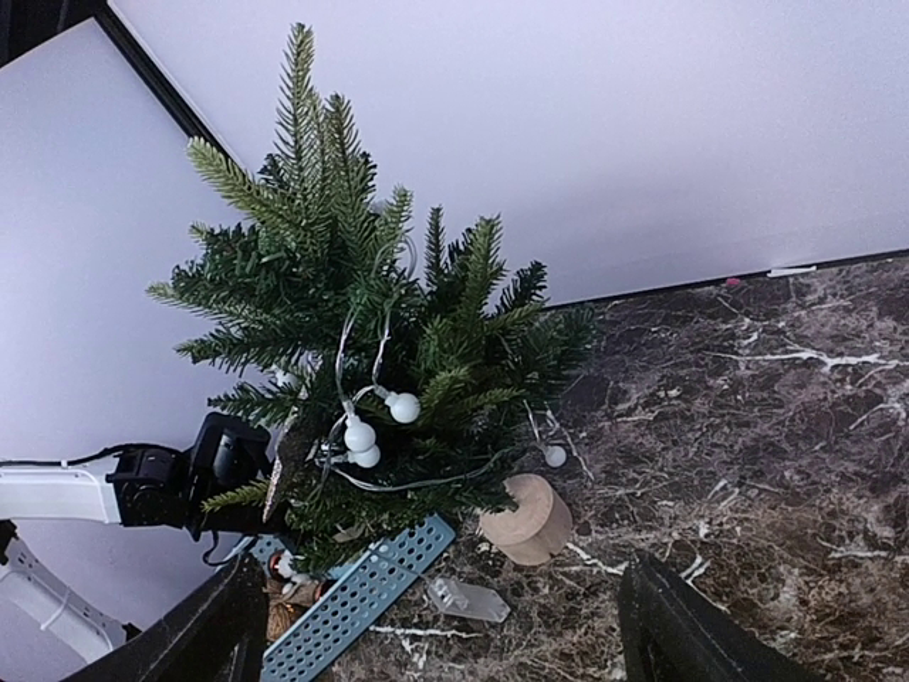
The gripper should point straight at the tree. How far must it move in each in-plane direction? Give it in m. Number only. Positive means left and up.
Answer: [0.070, 0.012]
How far in front of the end effector tip, along its axis, is the tree? Give it in m. Number only.
Answer: 0.178
